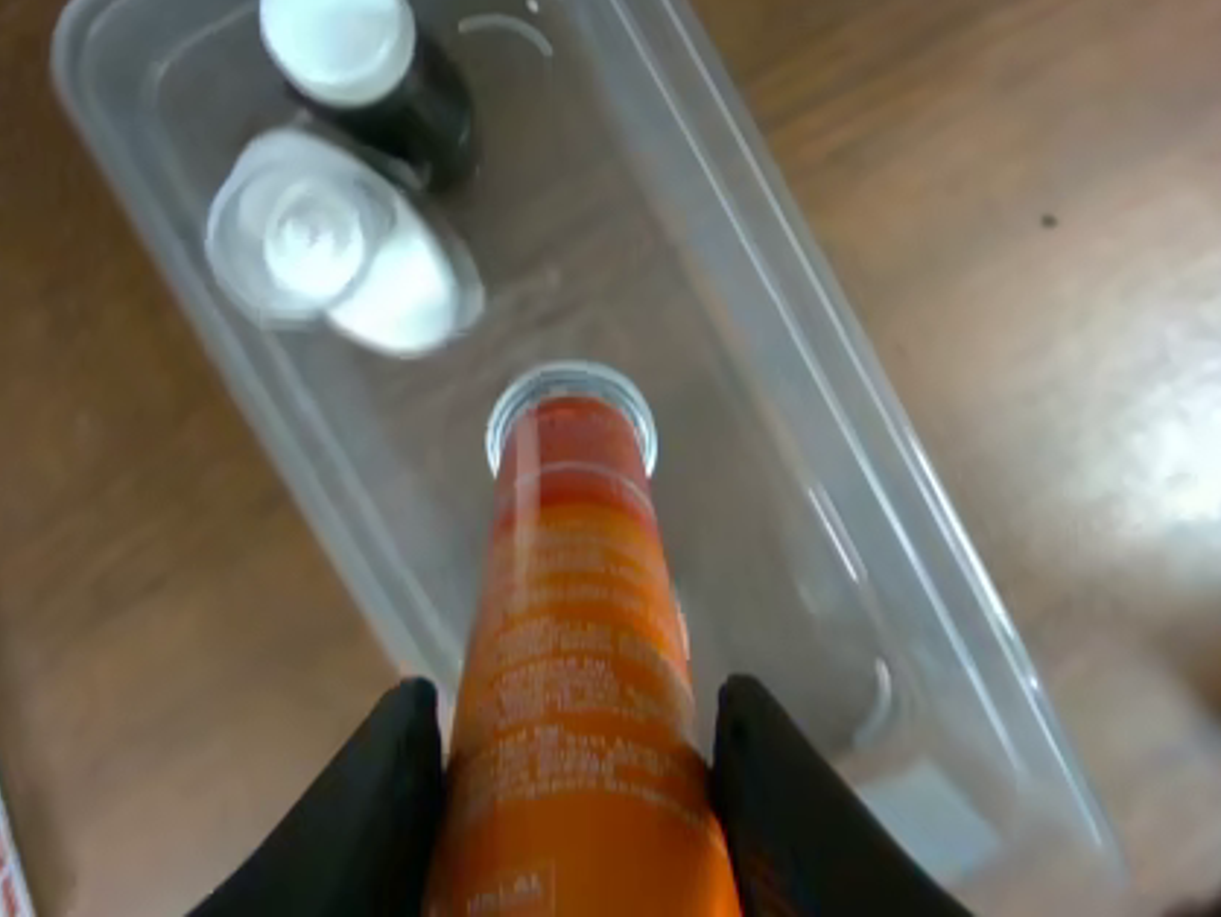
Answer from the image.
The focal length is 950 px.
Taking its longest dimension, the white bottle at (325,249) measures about 2.3 inches.
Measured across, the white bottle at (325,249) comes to 1.4 inches.
